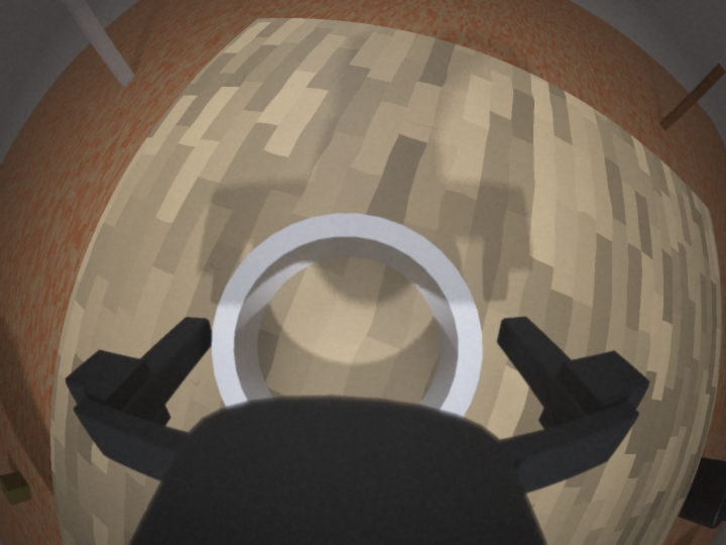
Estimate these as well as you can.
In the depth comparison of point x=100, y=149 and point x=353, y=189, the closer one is point x=353, y=189.
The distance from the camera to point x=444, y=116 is 5.6 in.
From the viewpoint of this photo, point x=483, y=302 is 4.6 in away.
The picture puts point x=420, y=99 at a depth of 5.7 in.
